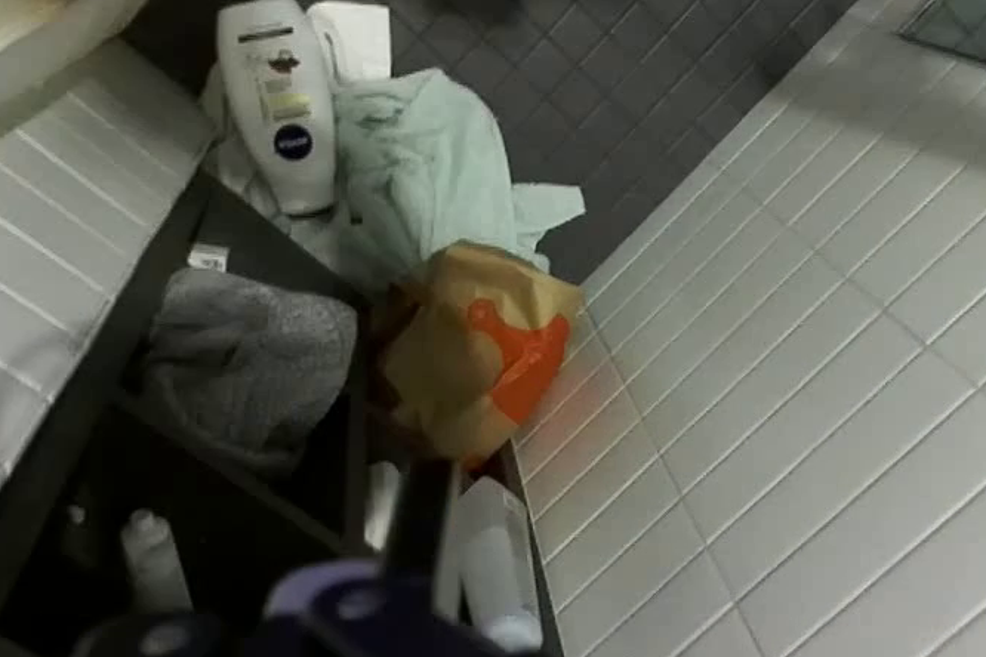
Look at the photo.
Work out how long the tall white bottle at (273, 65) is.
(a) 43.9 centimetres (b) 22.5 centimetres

(b)

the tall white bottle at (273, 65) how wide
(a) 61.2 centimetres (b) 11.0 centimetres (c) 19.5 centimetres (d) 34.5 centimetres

(b)

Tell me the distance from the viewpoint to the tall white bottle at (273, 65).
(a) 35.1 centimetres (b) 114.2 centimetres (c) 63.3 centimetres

(b)

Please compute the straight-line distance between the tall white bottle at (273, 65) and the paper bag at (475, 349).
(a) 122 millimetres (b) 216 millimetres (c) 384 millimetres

(c)

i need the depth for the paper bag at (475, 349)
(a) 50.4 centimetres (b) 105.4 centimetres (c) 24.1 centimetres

(b)

